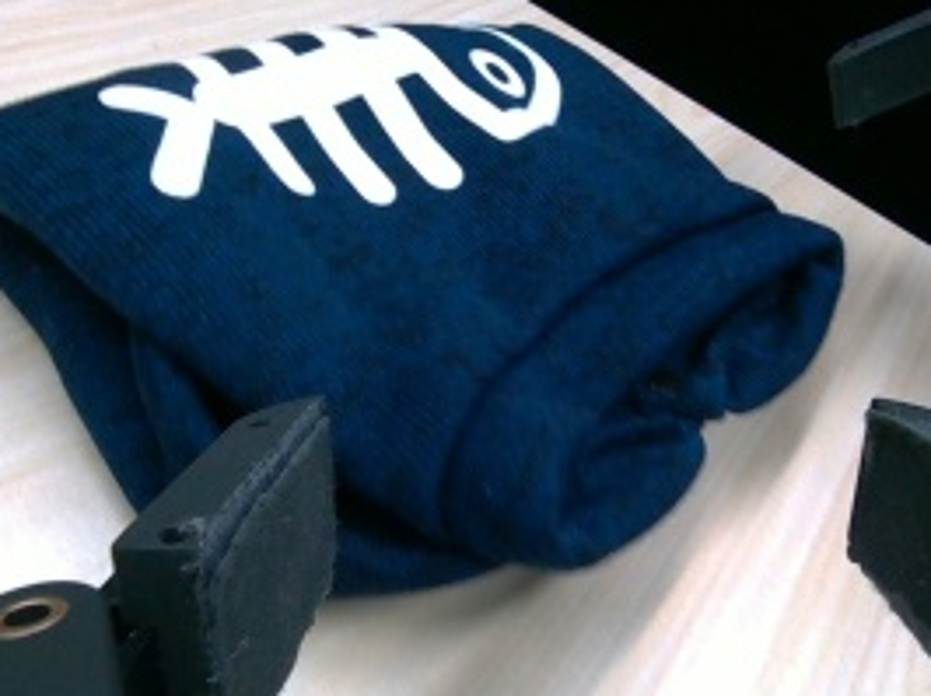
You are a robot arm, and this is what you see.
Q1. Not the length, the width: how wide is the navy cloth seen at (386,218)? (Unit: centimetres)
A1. 21.1

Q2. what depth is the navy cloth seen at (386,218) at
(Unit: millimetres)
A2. 186

